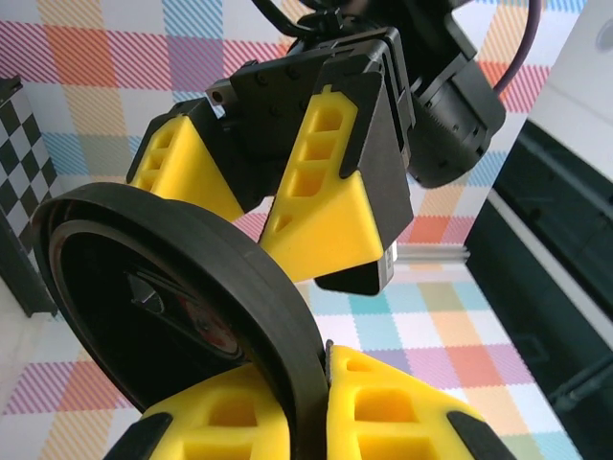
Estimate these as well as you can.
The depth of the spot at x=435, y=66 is 22 cm.
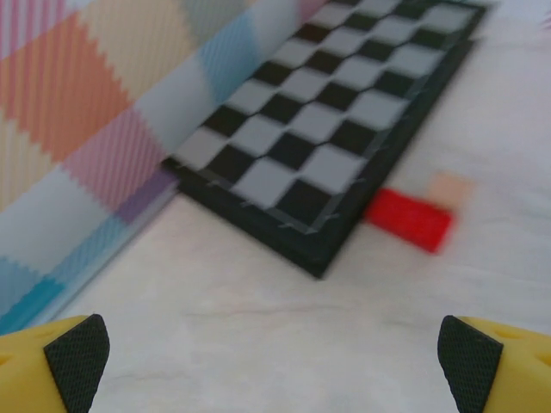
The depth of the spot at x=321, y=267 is 28 cm.
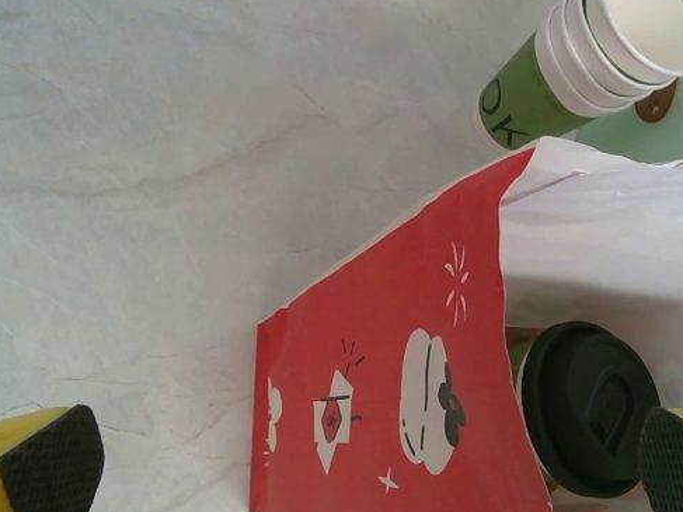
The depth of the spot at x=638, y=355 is 32 cm.
